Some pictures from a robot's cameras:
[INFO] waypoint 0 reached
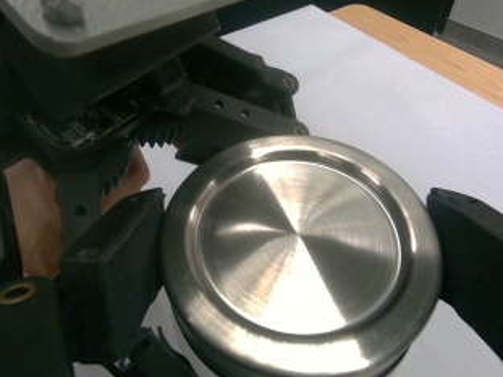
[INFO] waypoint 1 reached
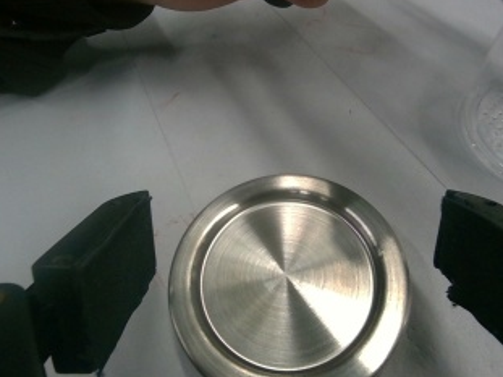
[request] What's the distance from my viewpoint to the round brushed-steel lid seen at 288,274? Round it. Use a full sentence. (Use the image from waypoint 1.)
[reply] The z-distance from the camera to the round brushed-steel lid seen at 288,274 is 4 inches.
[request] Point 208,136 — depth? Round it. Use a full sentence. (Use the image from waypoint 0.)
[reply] In camera coordinates, point 208,136 has a depth of 5 inches.
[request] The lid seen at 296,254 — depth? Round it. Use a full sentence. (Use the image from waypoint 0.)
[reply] The z-distance from the camera to the lid seen at 296,254 is 3 inches.
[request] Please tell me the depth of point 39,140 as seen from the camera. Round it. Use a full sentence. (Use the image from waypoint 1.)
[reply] Along the camera's viewing axis, point 39,140 is 7 inches out.
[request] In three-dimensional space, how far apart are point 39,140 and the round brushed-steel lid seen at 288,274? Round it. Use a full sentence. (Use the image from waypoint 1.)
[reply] Point 39,140 and the round brushed-steel lid seen at 288,274 are 6 inches apart.
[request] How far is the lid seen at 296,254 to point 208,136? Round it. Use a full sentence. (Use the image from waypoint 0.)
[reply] A straight line from the lid seen at 296,254 to point 208,136 would be 3 inches long.
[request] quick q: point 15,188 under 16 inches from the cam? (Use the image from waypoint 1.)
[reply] Yes
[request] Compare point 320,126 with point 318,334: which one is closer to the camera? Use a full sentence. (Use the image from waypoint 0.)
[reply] Looking at point 320,126 and point 318,334, what sits nearer the lens is point 318,334.
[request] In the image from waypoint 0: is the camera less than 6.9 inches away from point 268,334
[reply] Yes
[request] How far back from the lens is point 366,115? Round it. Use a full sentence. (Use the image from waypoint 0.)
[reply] The range from the camera to point 366,115 is 14 inches.
